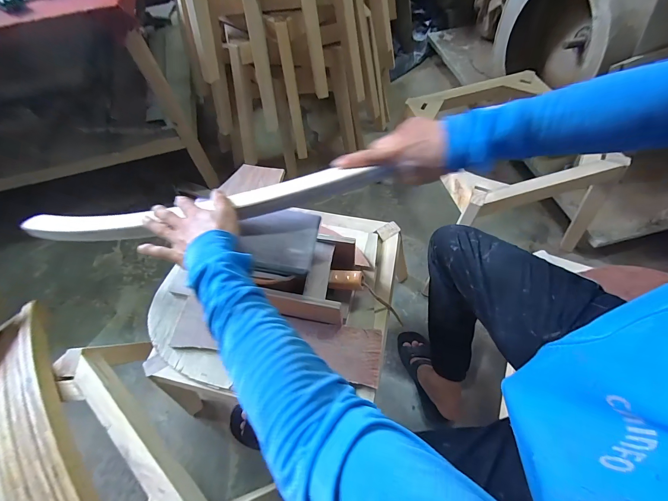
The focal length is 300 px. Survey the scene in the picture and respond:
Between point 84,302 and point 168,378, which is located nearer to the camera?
point 168,378

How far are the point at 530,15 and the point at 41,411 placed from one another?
1.855 meters

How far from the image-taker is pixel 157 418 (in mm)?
908

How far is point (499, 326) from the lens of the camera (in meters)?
0.546

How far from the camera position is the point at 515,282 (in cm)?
52.8

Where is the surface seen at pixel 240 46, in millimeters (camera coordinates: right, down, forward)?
(-272, -590, 867)

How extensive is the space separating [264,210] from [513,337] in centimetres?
47.2

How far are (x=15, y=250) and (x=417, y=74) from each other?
2.066m

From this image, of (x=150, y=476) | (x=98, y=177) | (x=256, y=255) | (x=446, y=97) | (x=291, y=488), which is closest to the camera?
(x=291, y=488)

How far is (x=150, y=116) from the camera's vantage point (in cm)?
103.1

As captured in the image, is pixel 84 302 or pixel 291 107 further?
pixel 84 302

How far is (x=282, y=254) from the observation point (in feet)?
1.498

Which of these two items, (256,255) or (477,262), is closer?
(256,255)

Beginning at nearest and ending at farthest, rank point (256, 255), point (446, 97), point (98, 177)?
1. point (256, 255)
2. point (446, 97)
3. point (98, 177)

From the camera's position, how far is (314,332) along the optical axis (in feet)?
1.897

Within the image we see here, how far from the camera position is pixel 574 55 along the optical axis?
1146 mm

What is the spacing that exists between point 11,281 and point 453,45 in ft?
7.611

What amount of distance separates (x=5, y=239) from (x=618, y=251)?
2348 millimetres

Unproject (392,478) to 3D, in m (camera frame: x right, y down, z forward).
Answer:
(0.035, 0.135, 0.178)

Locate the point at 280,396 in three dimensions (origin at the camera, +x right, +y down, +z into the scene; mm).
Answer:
(-44, 120, 245)

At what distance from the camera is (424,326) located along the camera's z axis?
0.971 m

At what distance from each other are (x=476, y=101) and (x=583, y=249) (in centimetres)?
66.7

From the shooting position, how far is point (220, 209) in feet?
1.330
